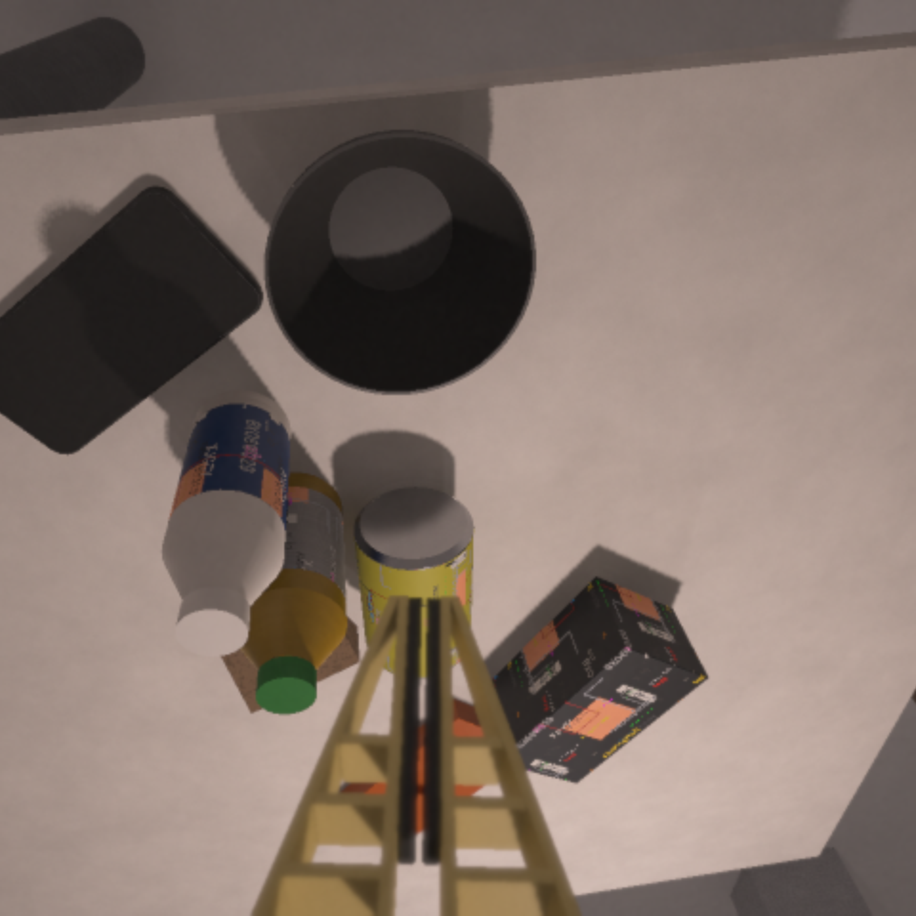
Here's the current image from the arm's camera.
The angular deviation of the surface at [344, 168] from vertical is 31°.
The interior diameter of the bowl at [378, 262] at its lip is 4.6 in.
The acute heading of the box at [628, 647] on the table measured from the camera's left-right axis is 55°.
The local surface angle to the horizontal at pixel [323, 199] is 56°.
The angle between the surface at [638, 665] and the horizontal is 1°.
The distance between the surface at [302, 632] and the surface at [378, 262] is 7.7 in.
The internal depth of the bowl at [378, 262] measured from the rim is 2.4 in.
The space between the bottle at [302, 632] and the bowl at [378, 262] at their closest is 4.1 in.
